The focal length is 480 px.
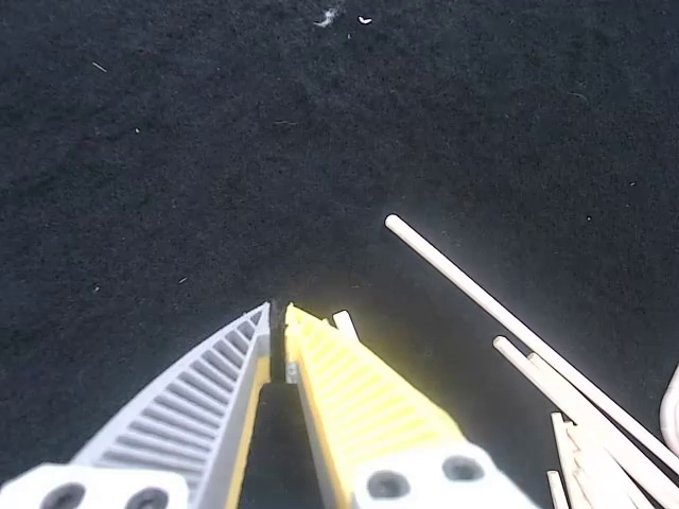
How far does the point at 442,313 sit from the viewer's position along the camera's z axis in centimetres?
19.5

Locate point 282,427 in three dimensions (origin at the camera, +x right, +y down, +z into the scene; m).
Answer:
(-0.015, 0.060, 0.160)

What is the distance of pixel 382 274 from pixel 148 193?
0.305 ft

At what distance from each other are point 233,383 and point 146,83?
0.129 metres

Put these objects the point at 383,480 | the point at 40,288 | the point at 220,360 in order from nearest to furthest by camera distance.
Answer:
the point at 383,480 < the point at 220,360 < the point at 40,288

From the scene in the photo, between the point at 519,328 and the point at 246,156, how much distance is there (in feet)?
0.435

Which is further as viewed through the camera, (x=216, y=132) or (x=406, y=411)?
(x=216, y=132)

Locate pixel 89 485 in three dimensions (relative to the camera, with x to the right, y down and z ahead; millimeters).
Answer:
(-33, 33, 68)

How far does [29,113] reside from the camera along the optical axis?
6.58 inches

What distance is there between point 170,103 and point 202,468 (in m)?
0.142

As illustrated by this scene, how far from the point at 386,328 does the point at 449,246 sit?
0.045 meters

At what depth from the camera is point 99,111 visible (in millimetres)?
174

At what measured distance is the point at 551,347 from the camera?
206mm

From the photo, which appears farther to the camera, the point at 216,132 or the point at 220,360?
the point at 216,132

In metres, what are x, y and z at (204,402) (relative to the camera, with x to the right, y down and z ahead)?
(-0.024, 0.030, 0.095)

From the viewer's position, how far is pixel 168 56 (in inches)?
7.33

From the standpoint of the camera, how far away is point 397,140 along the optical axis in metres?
0.208

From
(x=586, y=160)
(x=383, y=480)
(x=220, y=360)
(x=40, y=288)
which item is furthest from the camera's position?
(x=586, y=160)

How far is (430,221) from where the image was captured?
0.667 feet

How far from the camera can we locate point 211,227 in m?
0.176

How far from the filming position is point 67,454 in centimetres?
14.8

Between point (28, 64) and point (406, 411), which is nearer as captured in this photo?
point (406, 411)

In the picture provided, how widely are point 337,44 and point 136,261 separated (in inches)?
4.89
